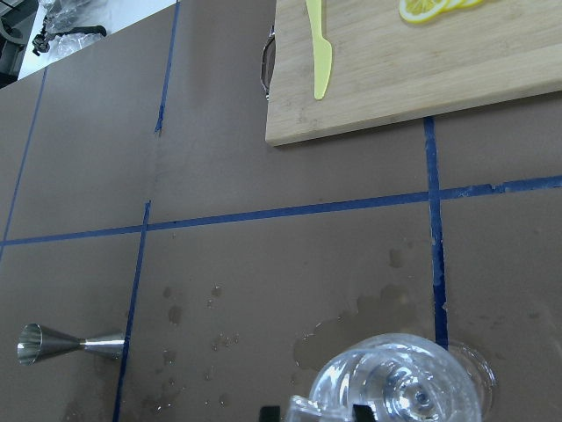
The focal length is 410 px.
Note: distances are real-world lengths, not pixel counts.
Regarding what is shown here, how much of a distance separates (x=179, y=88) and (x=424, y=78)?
38.2cm

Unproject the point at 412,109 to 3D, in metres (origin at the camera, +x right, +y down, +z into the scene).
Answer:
(0.129, -0.099, 0.403)

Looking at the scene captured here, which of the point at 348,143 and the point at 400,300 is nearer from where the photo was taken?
the point at 400,300

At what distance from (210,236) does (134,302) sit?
0.150m

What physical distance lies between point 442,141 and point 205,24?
17.04 inches

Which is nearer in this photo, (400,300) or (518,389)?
(518,389)

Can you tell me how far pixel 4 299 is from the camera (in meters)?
0.734

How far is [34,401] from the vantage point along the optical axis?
2.011ft

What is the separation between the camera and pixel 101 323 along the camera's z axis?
0.580 metres

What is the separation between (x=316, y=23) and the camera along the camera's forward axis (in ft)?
1.613

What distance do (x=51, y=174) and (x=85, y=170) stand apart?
108 mm

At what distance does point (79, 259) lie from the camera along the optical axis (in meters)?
0.647

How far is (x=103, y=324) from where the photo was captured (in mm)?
578

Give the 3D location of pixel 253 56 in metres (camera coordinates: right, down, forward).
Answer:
(-0.040, -0.212, 0.564)

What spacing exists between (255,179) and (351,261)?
165mm

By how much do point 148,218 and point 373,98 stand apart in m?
0.354

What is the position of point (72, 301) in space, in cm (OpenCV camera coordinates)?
(-32.4, 14.3, 62.8)

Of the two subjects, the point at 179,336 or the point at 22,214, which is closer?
the point at 179,336

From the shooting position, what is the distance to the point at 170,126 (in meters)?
0.618

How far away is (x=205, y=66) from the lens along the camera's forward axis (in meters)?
0.613

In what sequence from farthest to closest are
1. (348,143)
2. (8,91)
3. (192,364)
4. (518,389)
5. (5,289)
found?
(8,91)
(5,289)
(192,364)
(348,143)
(518,389)

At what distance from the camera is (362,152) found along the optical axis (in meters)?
0.436

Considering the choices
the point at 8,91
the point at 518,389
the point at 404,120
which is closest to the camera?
the point at 518,389
